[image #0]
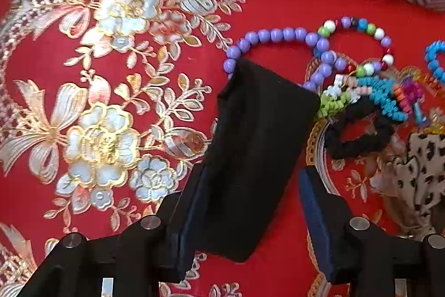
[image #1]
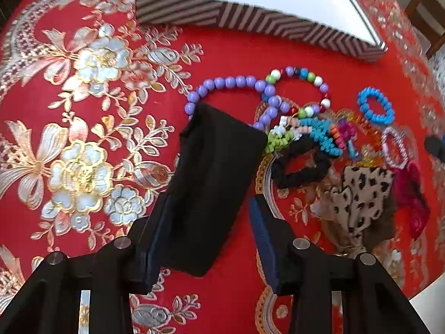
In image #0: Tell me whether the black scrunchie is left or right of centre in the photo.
right

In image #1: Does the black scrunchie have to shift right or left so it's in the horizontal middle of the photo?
left

